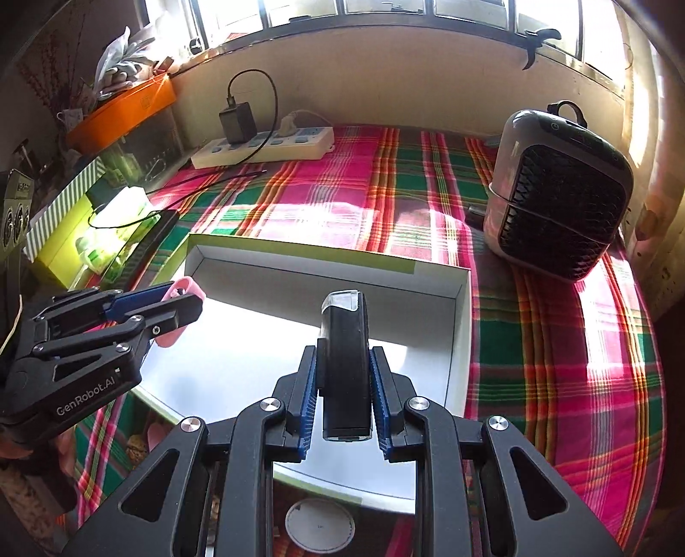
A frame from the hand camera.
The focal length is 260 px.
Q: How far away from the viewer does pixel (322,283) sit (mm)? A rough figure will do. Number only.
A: 206
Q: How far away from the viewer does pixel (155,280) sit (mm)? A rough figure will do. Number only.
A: 188
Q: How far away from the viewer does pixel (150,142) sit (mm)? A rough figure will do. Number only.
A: 375
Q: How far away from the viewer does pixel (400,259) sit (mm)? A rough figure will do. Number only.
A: 171
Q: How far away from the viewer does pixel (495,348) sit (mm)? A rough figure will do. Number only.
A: 161
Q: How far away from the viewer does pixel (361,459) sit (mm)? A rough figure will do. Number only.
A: 130
